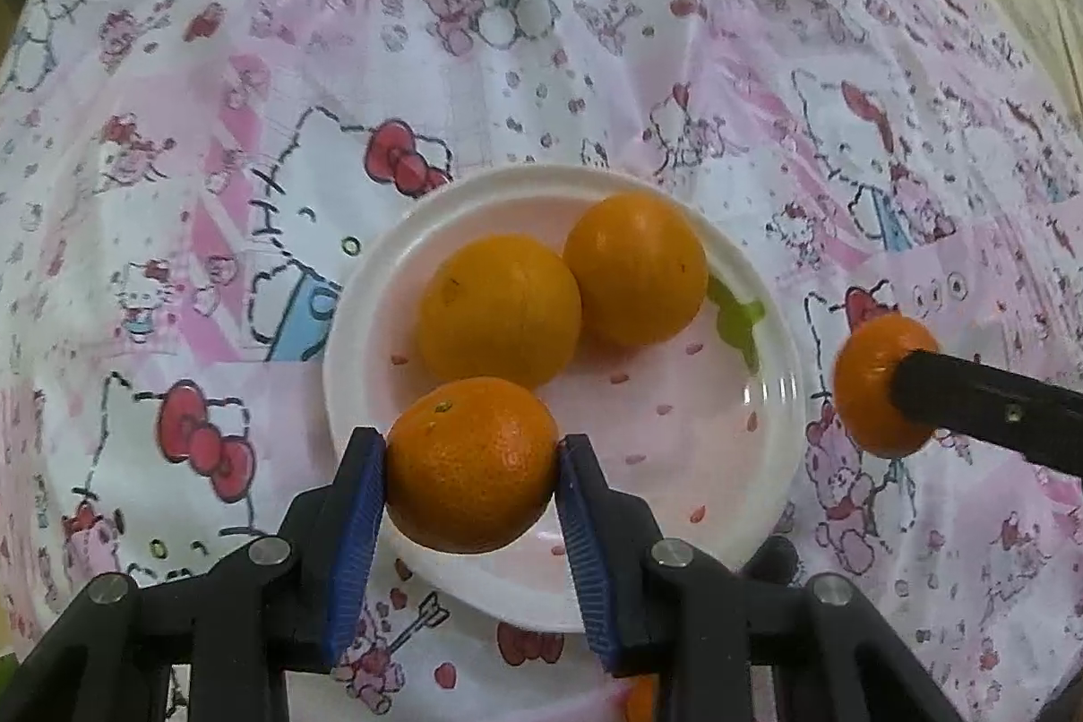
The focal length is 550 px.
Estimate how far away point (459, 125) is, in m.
0.272
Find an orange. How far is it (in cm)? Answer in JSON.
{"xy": [472, 451], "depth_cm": 11.1}
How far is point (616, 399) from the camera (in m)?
0.229
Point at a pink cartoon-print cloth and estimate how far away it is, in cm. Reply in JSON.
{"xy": [332, 6], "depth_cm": 29.5}
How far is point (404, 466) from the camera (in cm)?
11.3
